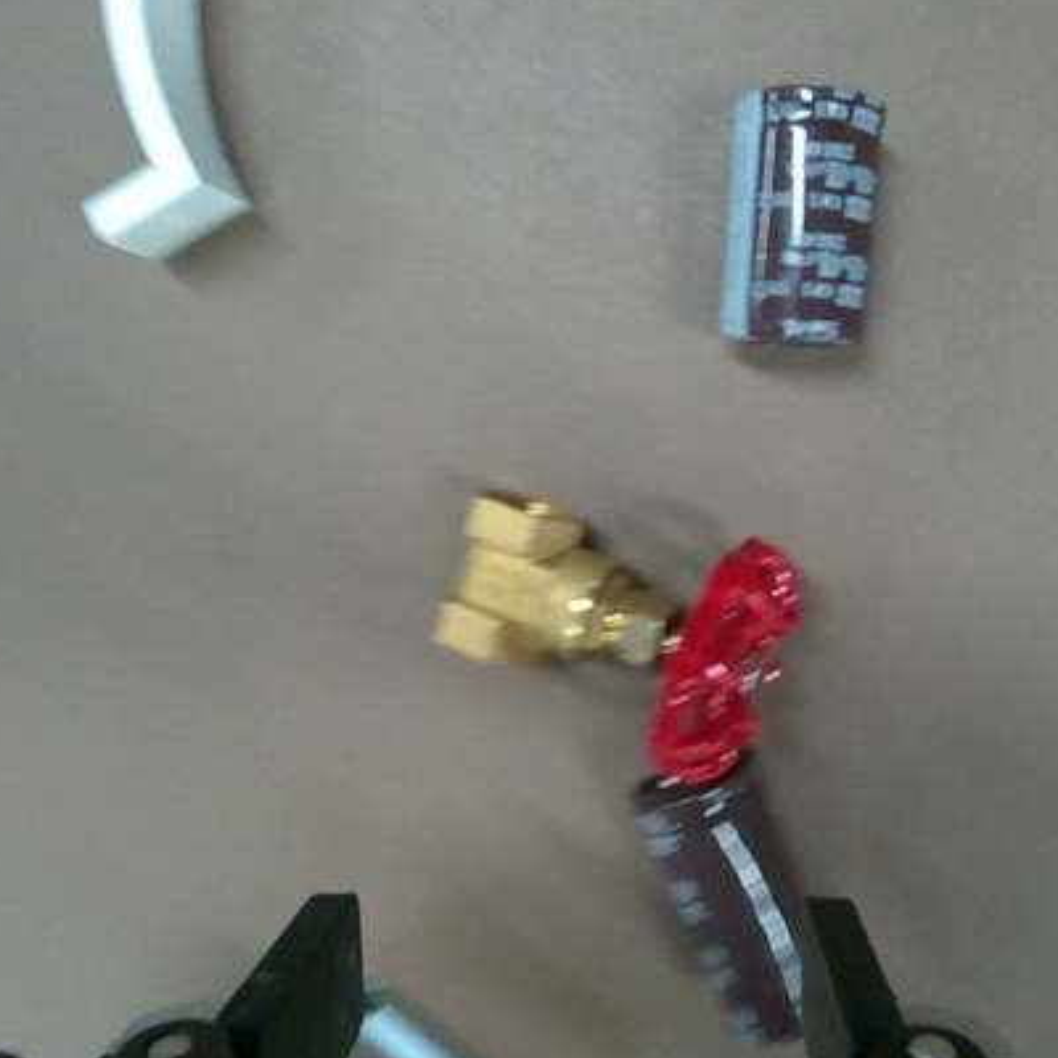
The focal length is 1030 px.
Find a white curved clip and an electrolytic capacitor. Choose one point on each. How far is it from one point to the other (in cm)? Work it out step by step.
White curved clip: pixel (186, 194), depth ≈ 21.1 cm
Electrolytic capacitor: pixel (715, 839), depth ≈ 22.0 cm
Offset in the image plane ≈ 17.5 cm
Depth offset = 22.0 - 21.1 = 0.9 cm
Straight-line distance = √(offset in the image plane² + depth offset²) = √(17.5² + 0.9²) = 17.5 cm
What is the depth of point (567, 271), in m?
0.227
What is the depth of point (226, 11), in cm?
22.4
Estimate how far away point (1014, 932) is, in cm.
24.3
